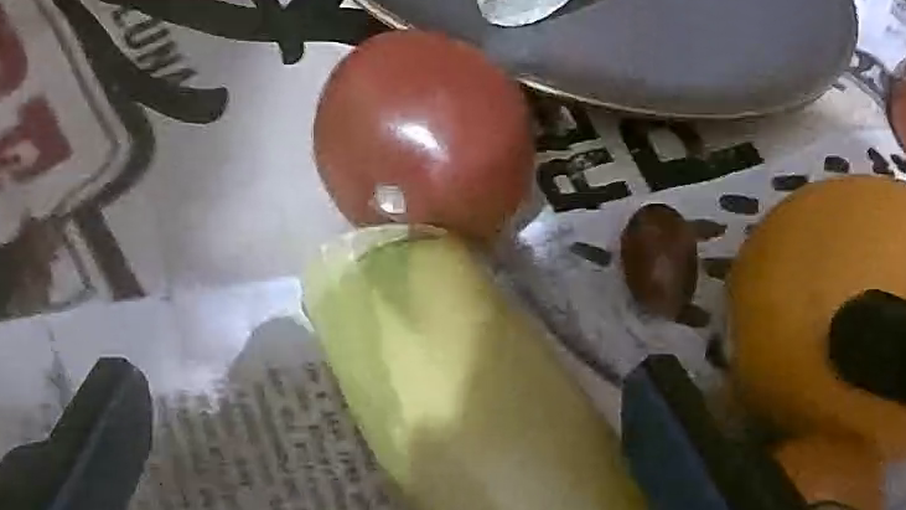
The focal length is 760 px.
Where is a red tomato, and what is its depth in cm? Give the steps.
Position in the image: (419, 127)
Edges: (315, 117), (533, 148)
Span in the image = √((533 - 315)² + (148 - 117)²) = 220 px
Actual span ≈ 4.5 cm
Distance from the camera = focal length × actual span / span in the image = 760 × 4.5 / 220 = 15.5 cm
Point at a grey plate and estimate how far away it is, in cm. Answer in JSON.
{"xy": [729, 15], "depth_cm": 23.3}
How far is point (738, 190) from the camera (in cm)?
19.1
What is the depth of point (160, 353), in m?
0.148
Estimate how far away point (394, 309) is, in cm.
12.7
